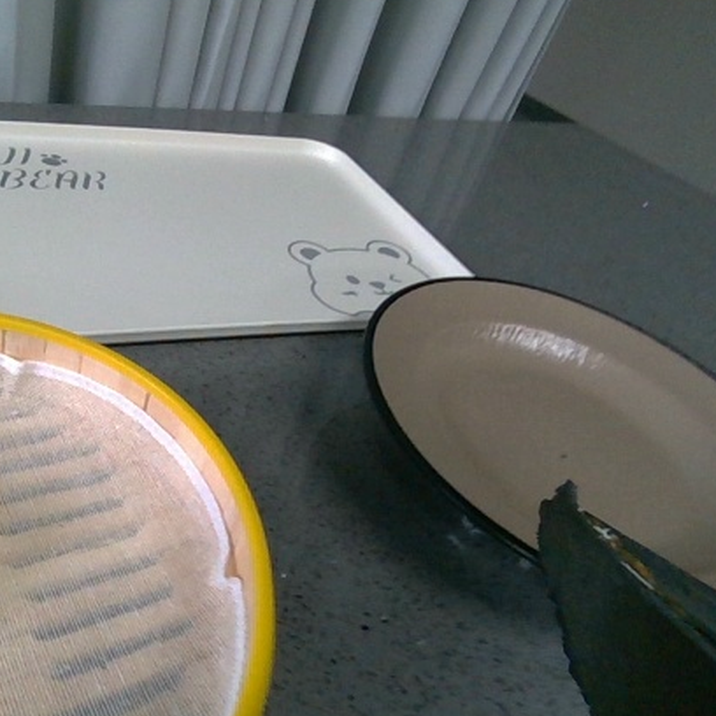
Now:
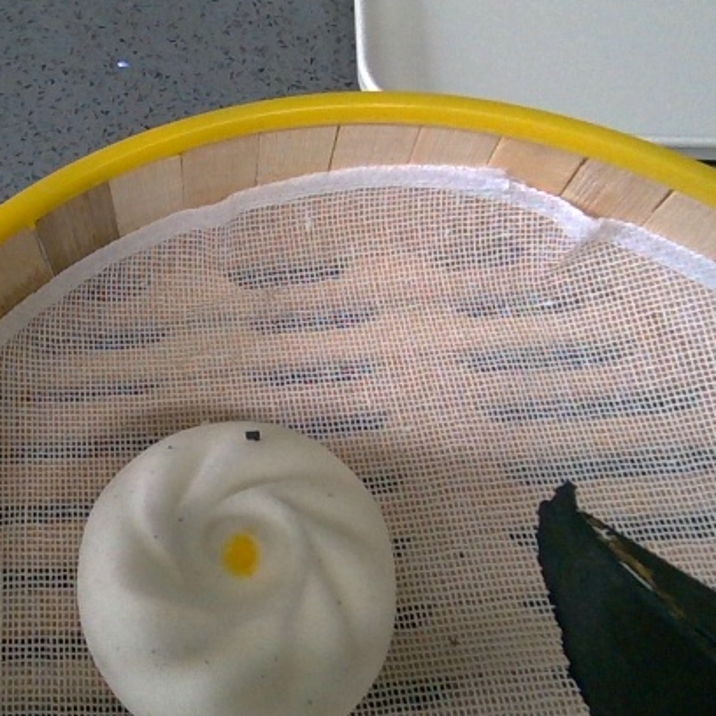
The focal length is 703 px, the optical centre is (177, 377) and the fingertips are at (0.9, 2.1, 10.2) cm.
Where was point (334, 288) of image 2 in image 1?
out of view
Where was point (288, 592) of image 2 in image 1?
out of view
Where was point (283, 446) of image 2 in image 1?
out of view
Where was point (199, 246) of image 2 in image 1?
out of view
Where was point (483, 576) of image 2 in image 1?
out of view
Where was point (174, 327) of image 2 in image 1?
out of view
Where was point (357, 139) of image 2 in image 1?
out of view
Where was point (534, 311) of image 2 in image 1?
[7, 418]
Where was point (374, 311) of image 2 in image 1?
out of view
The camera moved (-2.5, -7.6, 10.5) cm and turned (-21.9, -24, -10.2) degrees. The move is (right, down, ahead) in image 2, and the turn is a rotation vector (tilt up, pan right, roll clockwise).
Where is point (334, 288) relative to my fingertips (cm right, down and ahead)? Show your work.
Same point in image 1: out of view, so can't triangulate
Depth ≈ 16.5 cm
Right of the camera = (x - centre x) * depth / focal length = (334 - 177) * 16.5 / 703 = 3.7 cm
Down from the camera = (y - centre y) * depth / focal length = (288 - 377) * 16.5 / 703 = -2.1 cm
From the fingertips = (right, down, depth) - fingertips = (3.7, -2.1, 16.5) - (0.9, 2.1, 10.2) = (2.8, -4.2, 6.3) cm
Is that point where the fingertips would close? no
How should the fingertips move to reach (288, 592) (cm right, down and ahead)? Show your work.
Same point in image 1: out of view, so can't triangulate
Depth ≈ 10.5 cm
Right of the camera = (x - centre x) * depth / focal length = (288 - 177) * 10.5 / 703 = 1.7 cm
Down from the camera = (y - centre y) * depth / focal length = (592 - 377) * 10.5 / 703 = 3.2 cm
From the fingertips = (right, down, depth) - fingertips = (1.7, 3.2, 10.5) - (0.9, 2.1, 10.2) = (0.8, 1.1, 0.3) cm
Is that point where the fingertips would close? maybe
